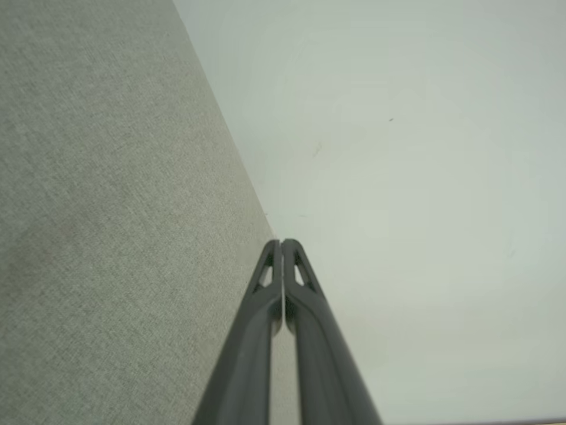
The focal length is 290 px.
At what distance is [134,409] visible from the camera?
0.15 metres

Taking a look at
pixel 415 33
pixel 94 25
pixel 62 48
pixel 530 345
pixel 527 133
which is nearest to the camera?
pixel 62 48

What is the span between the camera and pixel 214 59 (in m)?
0.58

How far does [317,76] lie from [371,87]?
0.363ft

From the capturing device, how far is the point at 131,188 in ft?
0.63

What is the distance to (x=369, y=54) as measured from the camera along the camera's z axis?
0.57 meters

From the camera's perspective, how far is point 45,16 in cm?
16.3

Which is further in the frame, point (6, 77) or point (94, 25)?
point (94, 25)

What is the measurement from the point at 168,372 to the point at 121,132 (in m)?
0.16

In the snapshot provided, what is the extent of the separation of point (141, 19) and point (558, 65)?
0.71 metres

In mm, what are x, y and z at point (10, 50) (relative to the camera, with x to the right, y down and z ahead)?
(-135, -81, 137)

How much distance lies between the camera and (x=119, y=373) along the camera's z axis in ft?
0.48

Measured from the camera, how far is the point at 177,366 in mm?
185

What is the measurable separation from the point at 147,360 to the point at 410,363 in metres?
0.92

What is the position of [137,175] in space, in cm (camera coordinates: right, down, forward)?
(-10.3, -2.6, 20.2)

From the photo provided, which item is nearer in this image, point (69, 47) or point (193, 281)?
point (69, 47)

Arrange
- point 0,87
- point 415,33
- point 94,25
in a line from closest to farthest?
point 0,87
point 94,25
point 415,33

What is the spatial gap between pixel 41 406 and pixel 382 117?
663mm

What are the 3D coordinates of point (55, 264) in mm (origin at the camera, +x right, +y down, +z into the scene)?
(-108, 24, 131)

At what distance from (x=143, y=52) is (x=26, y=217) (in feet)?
0.67

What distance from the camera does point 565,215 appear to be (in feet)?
2.28

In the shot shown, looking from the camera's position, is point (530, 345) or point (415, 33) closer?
point (415, 33)
